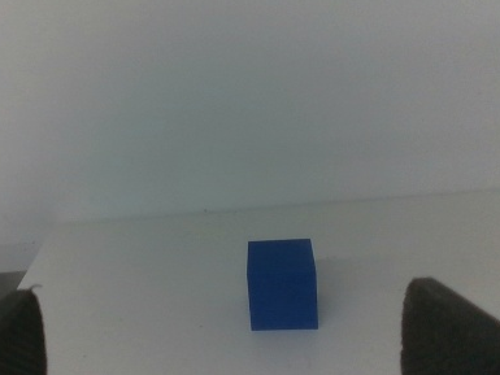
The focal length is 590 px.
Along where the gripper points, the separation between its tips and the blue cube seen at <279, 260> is 292 mm.
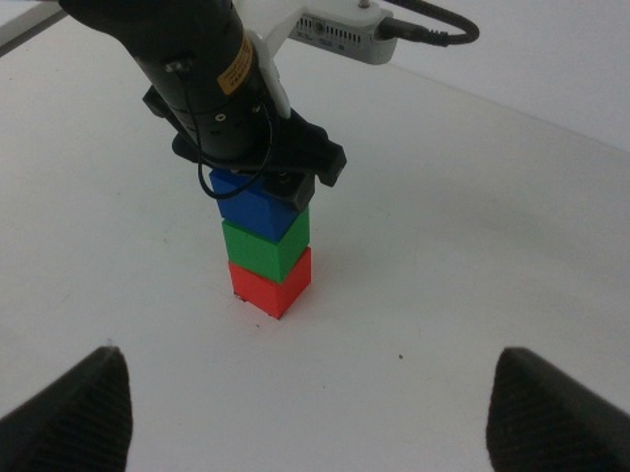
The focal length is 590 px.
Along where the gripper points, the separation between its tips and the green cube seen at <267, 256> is 324 mm.
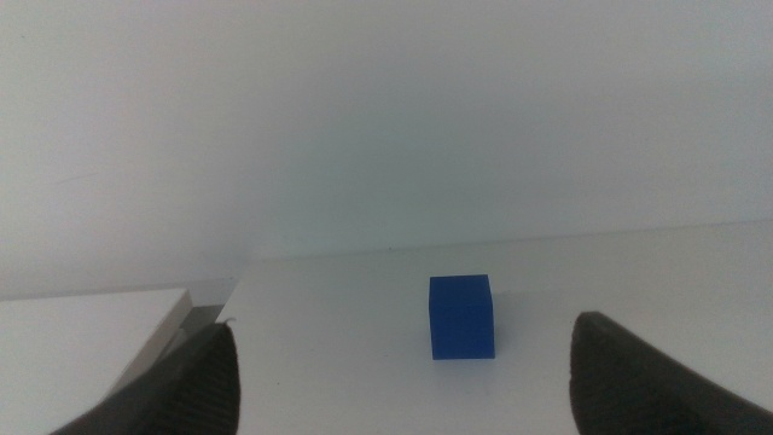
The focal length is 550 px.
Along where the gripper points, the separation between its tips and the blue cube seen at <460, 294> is 293 mm.
